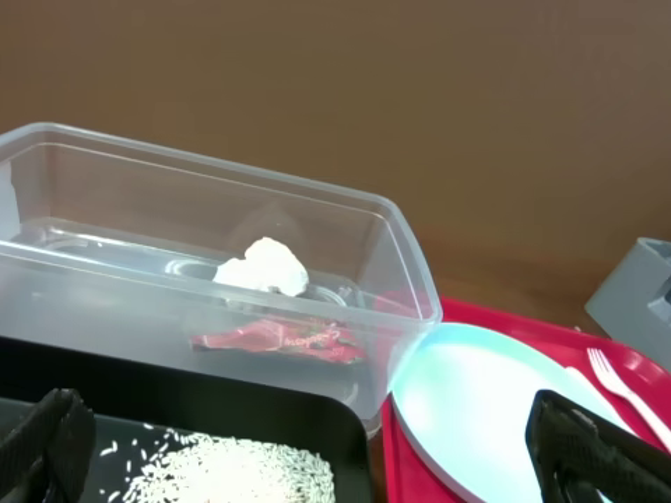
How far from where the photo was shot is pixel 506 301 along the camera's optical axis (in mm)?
536

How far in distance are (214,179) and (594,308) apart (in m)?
0.47

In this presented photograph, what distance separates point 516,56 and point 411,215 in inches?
9.14

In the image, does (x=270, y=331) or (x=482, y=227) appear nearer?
(x=270, y=331)

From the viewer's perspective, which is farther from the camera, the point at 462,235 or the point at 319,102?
the point at 462,235

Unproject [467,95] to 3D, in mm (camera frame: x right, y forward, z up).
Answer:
(161, 564, 191)

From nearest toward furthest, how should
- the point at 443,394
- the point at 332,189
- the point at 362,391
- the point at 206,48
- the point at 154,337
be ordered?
the point at 154,337 < the point at 362,391 < the point at 443,394 < the point at 332,189 < the point at 206,48

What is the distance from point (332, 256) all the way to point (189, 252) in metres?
0.14

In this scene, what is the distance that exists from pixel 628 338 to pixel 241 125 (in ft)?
1.67

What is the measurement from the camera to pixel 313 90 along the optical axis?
548 mm

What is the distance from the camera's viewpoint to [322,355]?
0.889ft

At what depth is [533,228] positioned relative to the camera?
0.67m

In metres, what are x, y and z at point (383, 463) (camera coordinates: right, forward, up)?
(0.030, 0.288, -0.134)

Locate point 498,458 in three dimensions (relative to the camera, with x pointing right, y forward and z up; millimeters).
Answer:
(112, 318, -144)

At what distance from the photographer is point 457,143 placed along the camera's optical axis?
1.951 ft

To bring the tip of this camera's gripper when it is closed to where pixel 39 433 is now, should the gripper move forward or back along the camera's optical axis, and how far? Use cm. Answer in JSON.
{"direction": "back", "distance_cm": 2.0}

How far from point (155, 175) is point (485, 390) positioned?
13.11 inches

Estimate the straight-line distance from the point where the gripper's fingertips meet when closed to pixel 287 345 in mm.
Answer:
174

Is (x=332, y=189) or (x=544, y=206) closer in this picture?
(x=332, y=189)

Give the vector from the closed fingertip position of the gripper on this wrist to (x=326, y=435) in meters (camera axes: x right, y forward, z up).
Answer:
(0.000, 0.180, -0.078)

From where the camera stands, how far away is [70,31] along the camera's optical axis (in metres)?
0.49

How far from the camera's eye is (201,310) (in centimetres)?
24.9

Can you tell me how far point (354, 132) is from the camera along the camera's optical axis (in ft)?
1.89

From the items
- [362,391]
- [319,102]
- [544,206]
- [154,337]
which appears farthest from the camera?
[544,206]

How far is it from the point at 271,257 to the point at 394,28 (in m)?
0.32

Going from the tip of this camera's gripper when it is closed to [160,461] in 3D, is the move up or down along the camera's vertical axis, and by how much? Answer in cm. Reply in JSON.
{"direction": "down", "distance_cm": 8.5}

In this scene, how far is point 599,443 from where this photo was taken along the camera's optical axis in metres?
0.07
